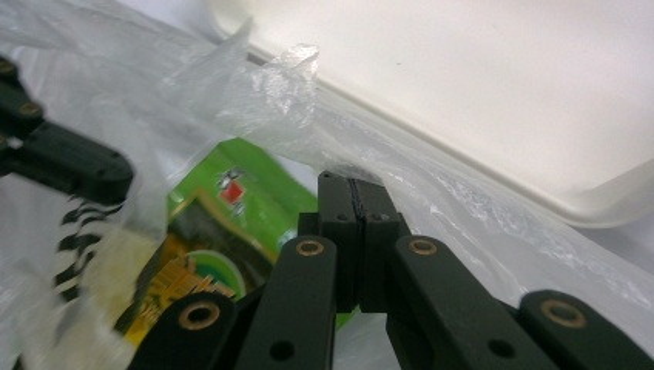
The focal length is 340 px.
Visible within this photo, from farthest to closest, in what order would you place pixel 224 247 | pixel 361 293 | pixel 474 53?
pixel 474 53 → pixel 224 247 → pixel 361 293

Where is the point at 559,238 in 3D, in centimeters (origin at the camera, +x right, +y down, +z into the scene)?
(10.1, 2.3, 14.5)

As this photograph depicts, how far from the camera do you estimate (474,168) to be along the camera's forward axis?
167 mm

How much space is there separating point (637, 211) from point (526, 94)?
0.07m

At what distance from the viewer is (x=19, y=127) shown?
12.8 centimetres

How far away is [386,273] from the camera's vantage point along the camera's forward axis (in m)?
0.08

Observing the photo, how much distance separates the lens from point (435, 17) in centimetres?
21.0

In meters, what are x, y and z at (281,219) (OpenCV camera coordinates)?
(-0.021, 0.017, 0.158)

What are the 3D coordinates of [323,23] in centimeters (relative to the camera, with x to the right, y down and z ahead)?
(-0.2, -11.0, 22.9)

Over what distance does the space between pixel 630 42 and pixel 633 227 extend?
0.335ft

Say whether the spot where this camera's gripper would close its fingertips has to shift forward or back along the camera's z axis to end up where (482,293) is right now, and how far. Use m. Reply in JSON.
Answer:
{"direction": "back", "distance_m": 0.053}

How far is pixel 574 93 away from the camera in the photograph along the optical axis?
0.561 ft

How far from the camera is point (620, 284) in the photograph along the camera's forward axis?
0.14 metres

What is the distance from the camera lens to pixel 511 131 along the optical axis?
17.1cm

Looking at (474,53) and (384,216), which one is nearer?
(384,216)

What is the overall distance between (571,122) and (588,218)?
0.05 metres

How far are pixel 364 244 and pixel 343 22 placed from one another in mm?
191

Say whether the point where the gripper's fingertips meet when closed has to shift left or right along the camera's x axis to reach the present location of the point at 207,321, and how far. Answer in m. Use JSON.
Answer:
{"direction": "left", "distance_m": 0.028}

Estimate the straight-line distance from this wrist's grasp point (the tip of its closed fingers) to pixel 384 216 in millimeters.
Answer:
30

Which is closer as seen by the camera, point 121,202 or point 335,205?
point 335,205

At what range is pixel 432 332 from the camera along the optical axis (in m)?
0.06

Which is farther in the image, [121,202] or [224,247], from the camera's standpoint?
[224,247]

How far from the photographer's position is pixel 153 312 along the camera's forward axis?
0.16 m

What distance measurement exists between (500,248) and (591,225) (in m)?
0.05

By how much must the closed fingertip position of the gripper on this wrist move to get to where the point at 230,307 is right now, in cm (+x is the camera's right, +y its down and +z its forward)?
(-2.5, 1.5, -5.4)

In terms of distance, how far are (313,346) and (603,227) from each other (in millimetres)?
156

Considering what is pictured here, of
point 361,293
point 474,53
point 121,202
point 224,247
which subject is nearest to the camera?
point 361,293
